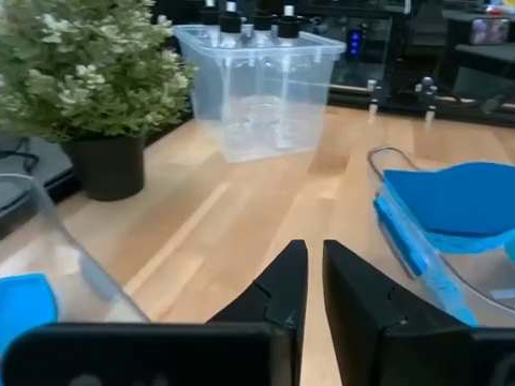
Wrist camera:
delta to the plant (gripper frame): 7 in to the left, then 2 in up, then 8 in forward
